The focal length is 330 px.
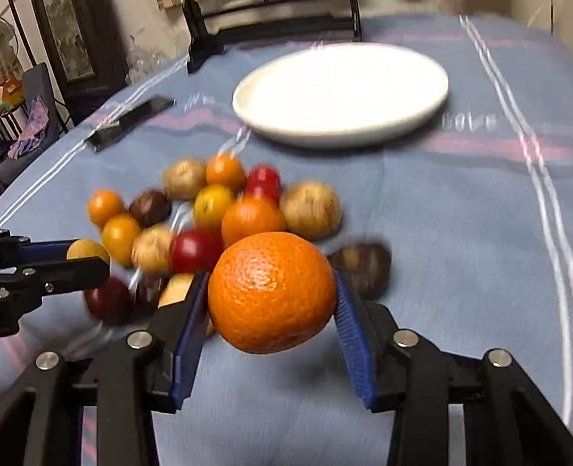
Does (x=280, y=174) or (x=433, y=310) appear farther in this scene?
(x=280, y=174)

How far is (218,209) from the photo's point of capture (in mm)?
236

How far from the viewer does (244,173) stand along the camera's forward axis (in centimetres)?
28.8

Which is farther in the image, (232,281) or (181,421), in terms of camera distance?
(181,421)

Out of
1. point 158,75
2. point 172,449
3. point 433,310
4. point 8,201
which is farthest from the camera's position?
point 158,75

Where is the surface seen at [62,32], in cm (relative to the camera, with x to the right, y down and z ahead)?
(-125.1, -106.9, 124.2)

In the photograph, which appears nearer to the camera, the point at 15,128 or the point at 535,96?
the point at 535,96

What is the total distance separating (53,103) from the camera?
1545 millimetres

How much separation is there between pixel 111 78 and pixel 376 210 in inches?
66.87

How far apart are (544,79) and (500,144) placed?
207 millimetres

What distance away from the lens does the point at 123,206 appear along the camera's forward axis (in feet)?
0.96

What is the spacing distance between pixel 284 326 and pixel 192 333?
0.03 meters

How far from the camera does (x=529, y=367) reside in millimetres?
135

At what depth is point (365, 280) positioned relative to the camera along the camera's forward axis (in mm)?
183

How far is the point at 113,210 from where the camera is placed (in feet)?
0.92

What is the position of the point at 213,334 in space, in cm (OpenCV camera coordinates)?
(-4.5, 6.5, 19.8)

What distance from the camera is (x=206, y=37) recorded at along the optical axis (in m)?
0.60

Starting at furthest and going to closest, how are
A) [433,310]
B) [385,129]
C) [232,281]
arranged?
[385,129], [433,310], [232,281]

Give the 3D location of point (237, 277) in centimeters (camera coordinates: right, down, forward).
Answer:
(-1.5, 1.4, 10.1)

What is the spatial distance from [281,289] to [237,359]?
10.7cm

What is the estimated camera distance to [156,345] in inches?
2.89

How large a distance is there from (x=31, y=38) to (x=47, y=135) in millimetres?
691

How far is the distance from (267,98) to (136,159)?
0.616 ft
